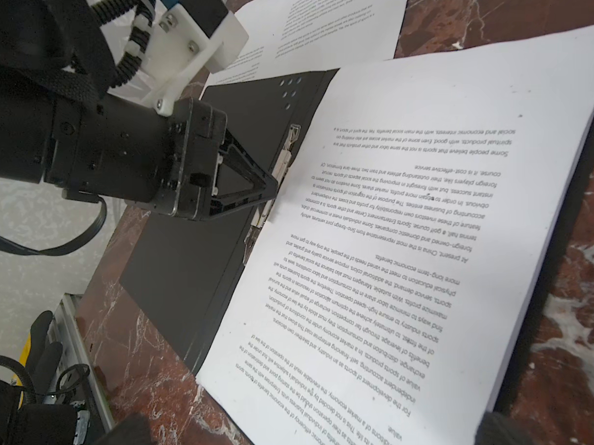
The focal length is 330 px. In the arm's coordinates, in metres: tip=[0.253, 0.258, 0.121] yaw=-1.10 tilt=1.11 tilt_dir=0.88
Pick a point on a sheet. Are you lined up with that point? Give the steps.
Sheet: at (356, 362)
Going straight down, the gripper lands at: (438, 428)
Offset right in the image ≈ -0.045 m
Offset up in the image ≈ 0.034 m
Image right, in the arm's axes = (cos(yaw), sin(yaw)) = (cos(-1.10), sin(-1.10)) = (0.454, -0.891)
Image up, in the arm's axes = (-sin(yaw), cos(yaw)) = (0.891, 0.454)
Move = offset right × image right + offset up × image up = -0.045 × (0.454, -0.891) + 0.034 × (0.891, 0.454) = (0.010, 0.056) m
Target = tip + move = (0.253, 0.258) + (0.010, 0.056) = (0.263, 0.314) m
Length of the move = √(0.010² + 0.056²) = 0.057 m
Lined up (within 0.02 m)? 0.057 ≥ 0.02, so no
